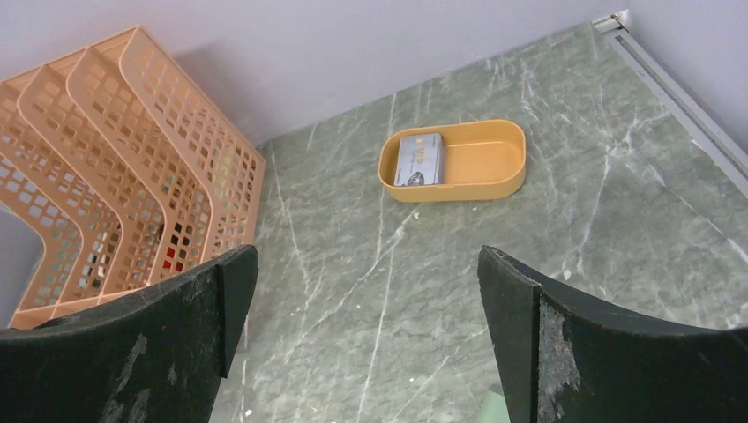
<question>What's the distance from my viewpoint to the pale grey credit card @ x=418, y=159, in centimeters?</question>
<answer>52.0 centimeters</answer>
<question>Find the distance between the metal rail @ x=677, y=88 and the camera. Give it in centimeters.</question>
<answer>49.3 centimeters</answer>
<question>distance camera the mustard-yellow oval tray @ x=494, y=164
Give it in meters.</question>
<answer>0.511 meters</answer>
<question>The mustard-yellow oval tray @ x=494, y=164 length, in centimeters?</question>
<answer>19.5 centimeters</answer>
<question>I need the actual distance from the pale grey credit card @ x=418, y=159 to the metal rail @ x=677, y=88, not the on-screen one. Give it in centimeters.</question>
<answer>34.8 centimeters</answer>
